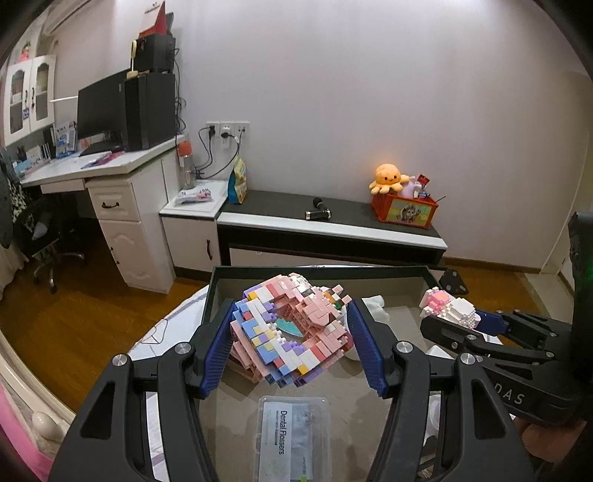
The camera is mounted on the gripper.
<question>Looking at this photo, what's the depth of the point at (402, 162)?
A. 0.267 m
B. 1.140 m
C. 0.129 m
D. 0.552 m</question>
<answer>B</answer>
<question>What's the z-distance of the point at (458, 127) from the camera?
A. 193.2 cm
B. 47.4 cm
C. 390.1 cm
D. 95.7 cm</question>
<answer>D</answer>
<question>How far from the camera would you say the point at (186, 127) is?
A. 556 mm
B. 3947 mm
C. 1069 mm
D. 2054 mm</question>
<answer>C</answer>
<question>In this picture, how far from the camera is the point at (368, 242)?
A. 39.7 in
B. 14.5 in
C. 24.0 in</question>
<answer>A</answer>
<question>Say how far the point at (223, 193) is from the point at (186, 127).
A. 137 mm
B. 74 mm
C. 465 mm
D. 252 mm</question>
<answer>C</answer>
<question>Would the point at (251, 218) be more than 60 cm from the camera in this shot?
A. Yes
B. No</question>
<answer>A</answer>
